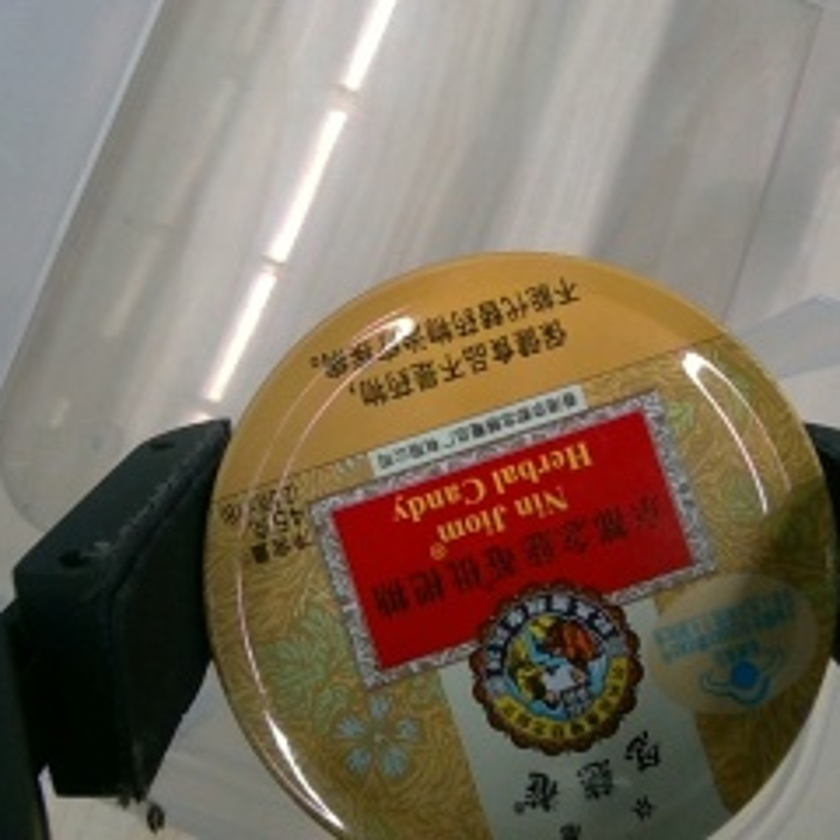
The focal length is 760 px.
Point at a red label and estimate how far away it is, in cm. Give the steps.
Position in the image: (558, 512)
Edges: (358, 591), (667, 488)
Span in the image = √((667 − 358)² + (591 − 488)²) = 326 px
Actual span ≈ 3.4 cm
Distance = focal length × actual span ÷ span in the image = 760 × 3.4 ÷ 326 = 7.9 cm
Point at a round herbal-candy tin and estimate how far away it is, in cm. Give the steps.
Position in the image: (519, 554)
Edges: (208, 544), (831, 544)
Span in the image = 831 − 208 = 623 px
Actual span ≈ 6.6 cm
Distance = focal length × actual span ÷ span in the image = 760 × 6.6 ÷ 623 = 8.1 cm
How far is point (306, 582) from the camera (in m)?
0.079
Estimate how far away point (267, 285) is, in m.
0.209
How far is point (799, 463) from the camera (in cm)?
8.2
